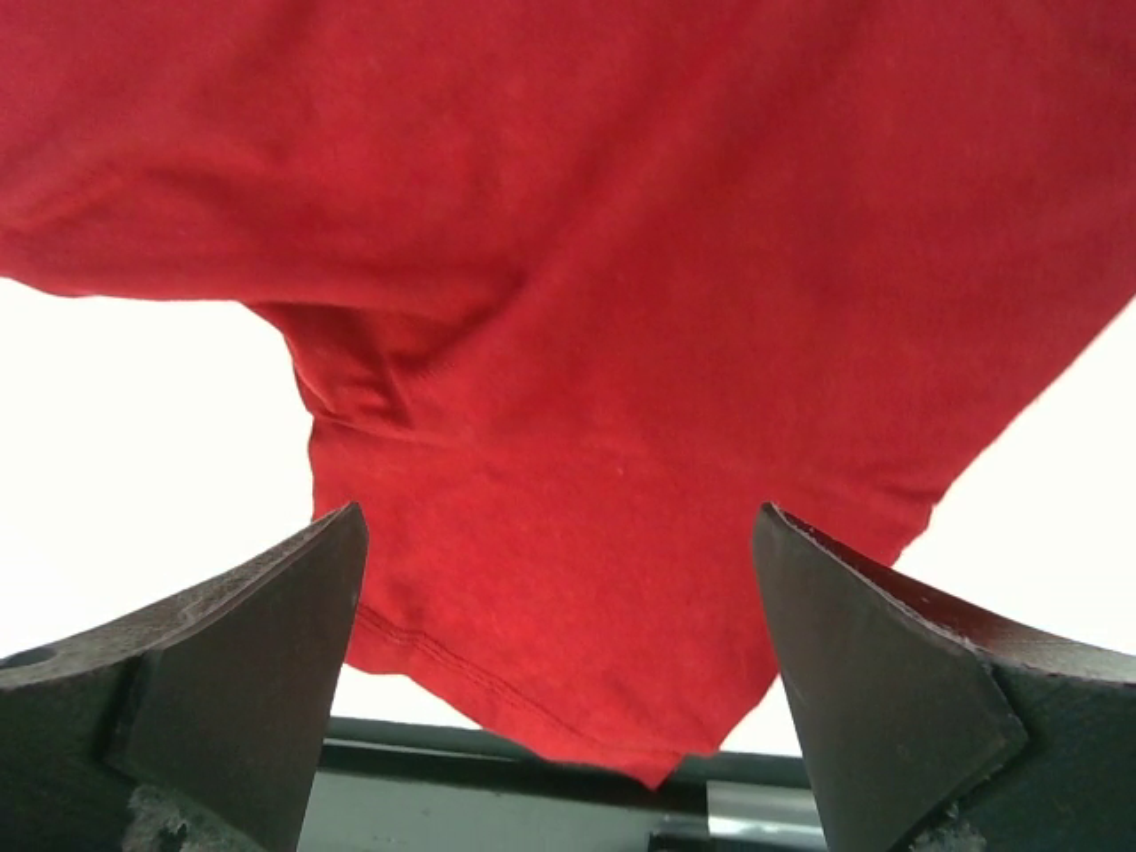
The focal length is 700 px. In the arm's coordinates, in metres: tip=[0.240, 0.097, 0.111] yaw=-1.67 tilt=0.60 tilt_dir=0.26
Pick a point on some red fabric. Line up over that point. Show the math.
Red fabric: at (622, 274)
Where the gripper would land: (625, 402)
Gap right in the image ≈ -0.002 m
Gap up in the image ≈ 0.044 m
Image right, in the arm's axes = (cos(yaw), sin(yaw)) = (cos(-1.67), sin(-1.67)) = (-0.099, -0.995)
Image up, in the arm's axes = (-sin(yaw), cos(yaw)) = (0.995, -0.099)
Move = gap right * image right + gap up * image up = -0.002 * (-0.099, -0.995) + 0.044 * (0.995, -0.099) = (0.044, -0.002) m
Target = tip + move = (0.240, 0.097) + (0.044, -0.002) = (0.284, 0.095) m
Length of the move = sqrt(0.044^2 + (-0.002)^2) = 0.044 m
Already lined up (within 0.02 m)? 0.044 >= 0.02, so no
